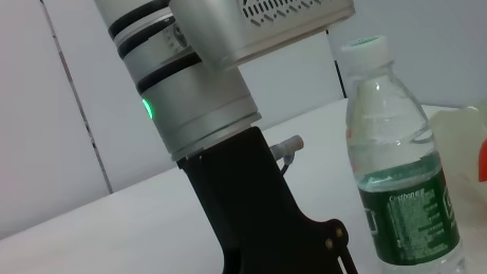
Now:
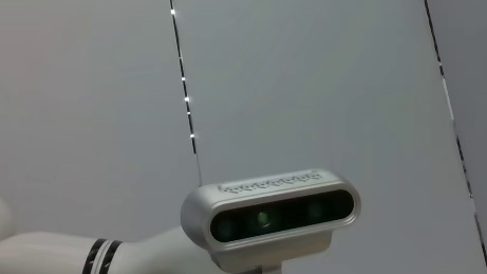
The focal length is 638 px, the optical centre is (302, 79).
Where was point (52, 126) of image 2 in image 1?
out of view
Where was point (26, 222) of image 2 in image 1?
out of view
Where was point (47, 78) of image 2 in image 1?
out of view
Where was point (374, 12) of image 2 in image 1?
out of view
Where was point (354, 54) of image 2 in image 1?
out of view
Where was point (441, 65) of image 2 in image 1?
out of view
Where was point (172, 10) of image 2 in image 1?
out of view
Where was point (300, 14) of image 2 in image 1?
out of view
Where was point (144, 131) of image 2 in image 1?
out of view
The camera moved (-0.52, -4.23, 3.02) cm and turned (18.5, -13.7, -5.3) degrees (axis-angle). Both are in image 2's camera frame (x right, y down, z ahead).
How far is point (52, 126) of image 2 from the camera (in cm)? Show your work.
Match in image 1: out of view, so can't triangulate
Depth by eye ≈ 86.6 cm
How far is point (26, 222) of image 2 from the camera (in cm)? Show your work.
Match in image 1: out of view, so can't triangulate
Depth by eye ≈ 83.3 cm
